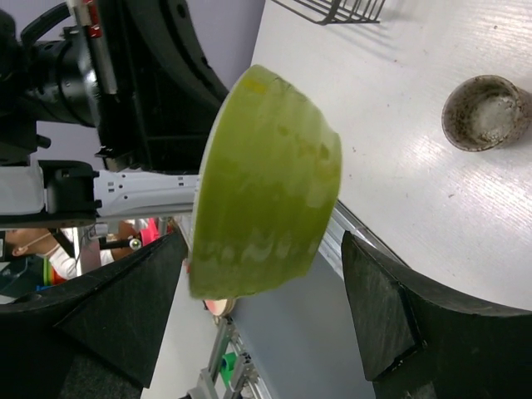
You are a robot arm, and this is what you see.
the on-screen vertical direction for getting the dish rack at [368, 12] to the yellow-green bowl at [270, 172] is down
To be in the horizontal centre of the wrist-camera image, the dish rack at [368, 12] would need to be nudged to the left.
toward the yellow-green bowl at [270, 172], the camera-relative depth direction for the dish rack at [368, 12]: closer
